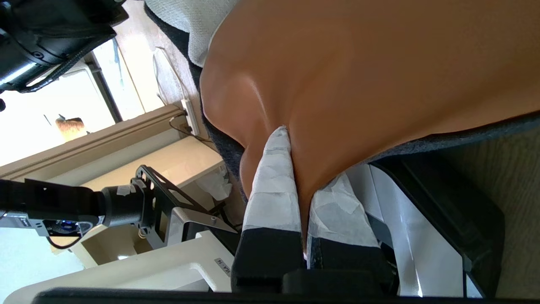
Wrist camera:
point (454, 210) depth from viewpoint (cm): 36.0
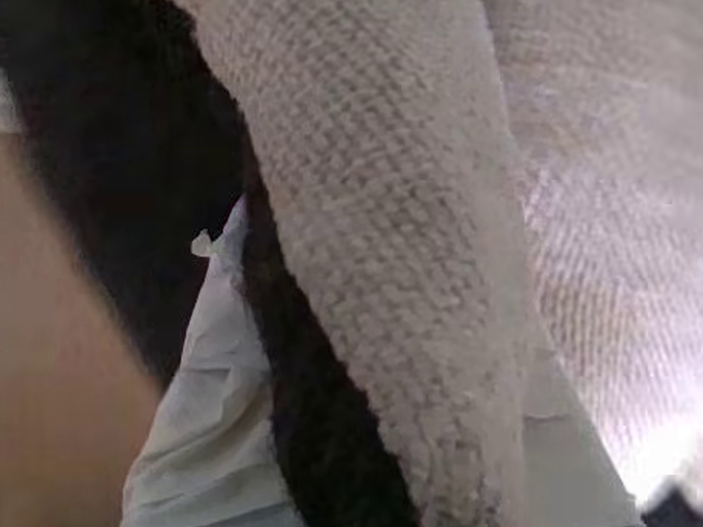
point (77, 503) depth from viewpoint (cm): 56.5
